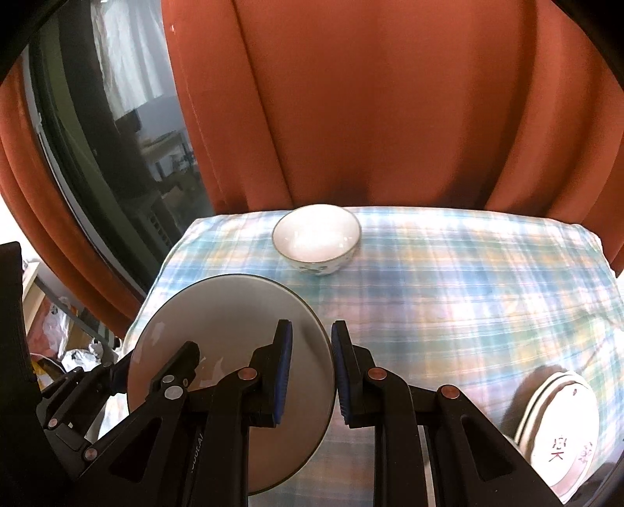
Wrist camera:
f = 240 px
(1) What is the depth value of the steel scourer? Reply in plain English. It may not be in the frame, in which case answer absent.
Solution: absent
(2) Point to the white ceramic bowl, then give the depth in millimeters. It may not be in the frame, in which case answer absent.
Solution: (317, 239), 390 mm
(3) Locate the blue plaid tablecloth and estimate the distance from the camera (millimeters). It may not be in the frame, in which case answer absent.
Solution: (449, 281), 331 mm
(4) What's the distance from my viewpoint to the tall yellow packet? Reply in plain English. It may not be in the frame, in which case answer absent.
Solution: absent
